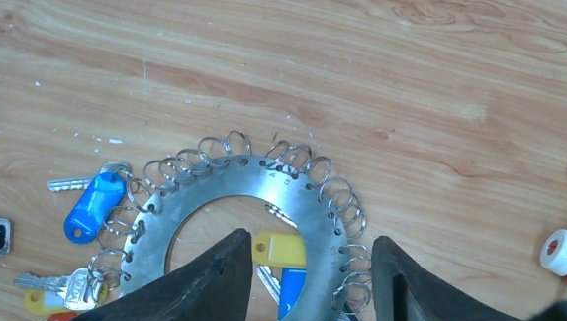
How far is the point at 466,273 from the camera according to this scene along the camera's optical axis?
0.25m

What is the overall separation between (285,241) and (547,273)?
16.7cm

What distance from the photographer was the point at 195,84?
11.87 inches

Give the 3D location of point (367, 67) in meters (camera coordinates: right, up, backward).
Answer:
(0.059, 0.064, -0.297)

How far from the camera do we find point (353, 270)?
0.838 ft

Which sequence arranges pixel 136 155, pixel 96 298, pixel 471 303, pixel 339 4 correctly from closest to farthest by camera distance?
pixel 471 303 < pixel 96 298 < pixel 136 155 < pixel 339 4

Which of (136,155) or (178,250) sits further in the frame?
(136,155)

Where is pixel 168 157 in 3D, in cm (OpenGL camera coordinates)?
(-7.4, 0.2, -28.8)

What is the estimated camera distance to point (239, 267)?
135 mm

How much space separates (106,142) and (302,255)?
0.491 ft

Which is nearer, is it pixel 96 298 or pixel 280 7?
pixel 96 298

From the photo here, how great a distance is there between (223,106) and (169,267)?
0.363 feet

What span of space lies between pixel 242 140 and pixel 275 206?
0.164 ft

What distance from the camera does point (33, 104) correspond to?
30.5 centimetres

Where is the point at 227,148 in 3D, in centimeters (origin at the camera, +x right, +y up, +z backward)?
(-3.6, 0.8, -28.6)

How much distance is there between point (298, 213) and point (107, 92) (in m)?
0.15

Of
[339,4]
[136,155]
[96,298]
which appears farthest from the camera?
[339,4]

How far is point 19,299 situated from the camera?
26.7cm

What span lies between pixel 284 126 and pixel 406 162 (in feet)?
0.28

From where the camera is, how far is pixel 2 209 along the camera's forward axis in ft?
0.93

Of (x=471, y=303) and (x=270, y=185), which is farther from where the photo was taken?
(x=270, y=185)

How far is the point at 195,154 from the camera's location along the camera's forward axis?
0.941ft

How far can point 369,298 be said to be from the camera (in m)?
0.25
